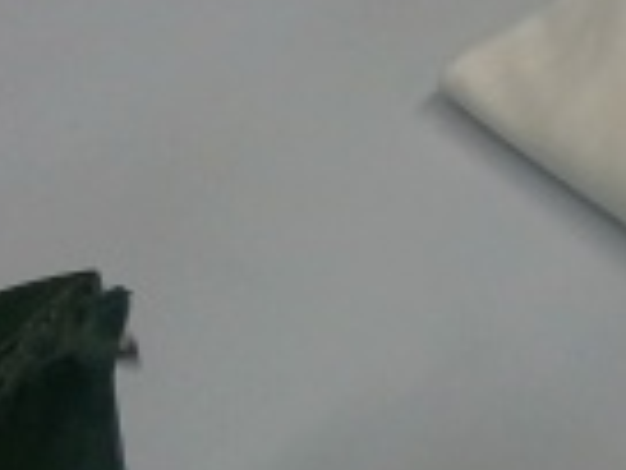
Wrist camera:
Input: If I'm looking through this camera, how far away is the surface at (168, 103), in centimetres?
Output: 33.5 centimetres
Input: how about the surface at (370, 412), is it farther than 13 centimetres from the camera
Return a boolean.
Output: true
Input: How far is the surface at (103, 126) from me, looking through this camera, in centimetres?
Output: 33.3 centimetres
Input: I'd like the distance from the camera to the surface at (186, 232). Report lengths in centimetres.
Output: 29.7 centimetres
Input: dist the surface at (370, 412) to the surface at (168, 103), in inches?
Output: 5.3 inches
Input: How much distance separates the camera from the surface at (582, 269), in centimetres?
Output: 26.5 centimetres
